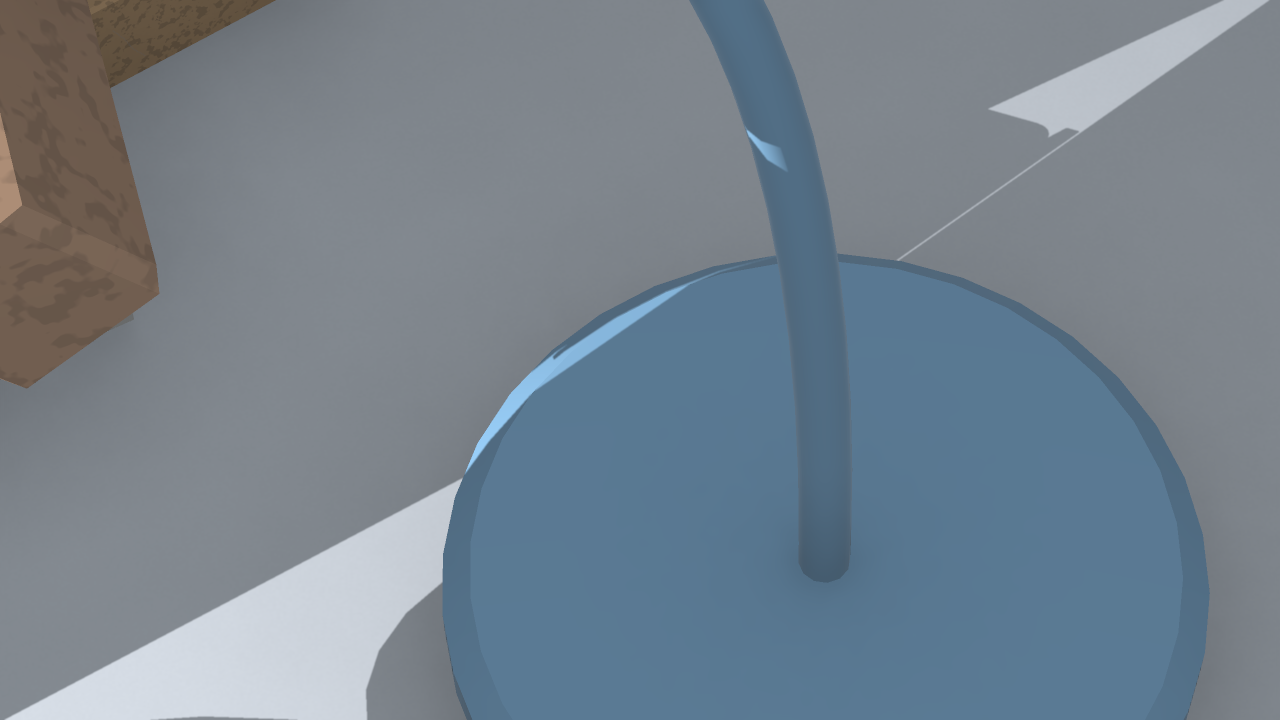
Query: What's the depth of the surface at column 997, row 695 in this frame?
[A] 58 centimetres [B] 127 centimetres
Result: A
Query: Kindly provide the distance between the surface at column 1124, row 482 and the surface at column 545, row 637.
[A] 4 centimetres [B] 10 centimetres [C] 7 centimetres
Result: B
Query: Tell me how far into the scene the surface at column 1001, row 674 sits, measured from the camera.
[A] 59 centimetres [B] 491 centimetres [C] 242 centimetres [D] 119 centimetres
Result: A
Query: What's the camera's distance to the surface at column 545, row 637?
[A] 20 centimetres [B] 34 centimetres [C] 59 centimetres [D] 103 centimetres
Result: C
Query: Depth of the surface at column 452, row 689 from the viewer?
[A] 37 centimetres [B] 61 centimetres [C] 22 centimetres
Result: B
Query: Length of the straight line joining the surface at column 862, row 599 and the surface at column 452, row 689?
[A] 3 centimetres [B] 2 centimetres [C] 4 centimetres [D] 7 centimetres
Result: D
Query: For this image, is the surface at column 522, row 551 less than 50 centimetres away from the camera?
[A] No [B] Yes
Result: A
